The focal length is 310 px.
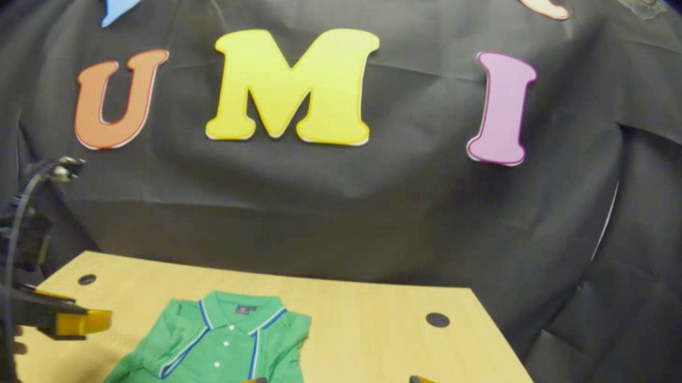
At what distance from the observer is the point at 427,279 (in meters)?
0.707

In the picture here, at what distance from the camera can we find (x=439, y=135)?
0.613m

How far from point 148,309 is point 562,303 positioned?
1.071 metres

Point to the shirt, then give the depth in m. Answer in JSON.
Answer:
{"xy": [217, 376], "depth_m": 0.335}

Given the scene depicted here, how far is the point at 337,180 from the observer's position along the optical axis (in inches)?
25.19

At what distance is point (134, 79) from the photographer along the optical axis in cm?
59.6

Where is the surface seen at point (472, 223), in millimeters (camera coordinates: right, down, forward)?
(305, 74, 655)

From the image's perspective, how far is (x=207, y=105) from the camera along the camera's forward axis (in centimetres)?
62.4

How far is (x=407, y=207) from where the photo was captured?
0.650m

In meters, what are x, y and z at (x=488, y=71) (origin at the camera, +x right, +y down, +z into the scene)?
(0.327, -0.329, 0.578)

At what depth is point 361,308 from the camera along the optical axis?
1.920 feet

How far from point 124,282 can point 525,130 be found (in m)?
1.022

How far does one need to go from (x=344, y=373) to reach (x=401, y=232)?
1.233 feet

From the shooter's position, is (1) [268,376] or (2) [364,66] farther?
(2) [364,66]

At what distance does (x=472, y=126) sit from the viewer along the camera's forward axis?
60.5cm

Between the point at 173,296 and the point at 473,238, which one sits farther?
the point at 473,238

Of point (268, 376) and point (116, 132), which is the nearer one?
point (268, 376)

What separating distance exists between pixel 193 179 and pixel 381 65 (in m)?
0.504
